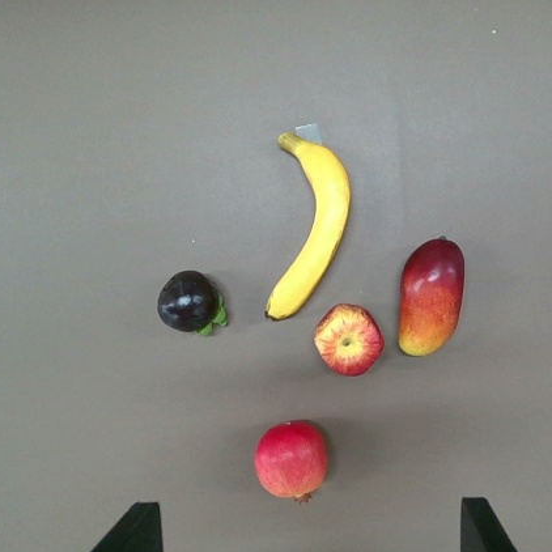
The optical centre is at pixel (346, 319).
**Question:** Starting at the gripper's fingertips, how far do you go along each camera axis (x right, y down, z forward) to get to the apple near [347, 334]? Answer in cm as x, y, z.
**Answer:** [1.1, -4.8, 33.0]

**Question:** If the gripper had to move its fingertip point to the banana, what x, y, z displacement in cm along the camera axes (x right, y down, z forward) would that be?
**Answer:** [-1.0, -20.4, 33.6]

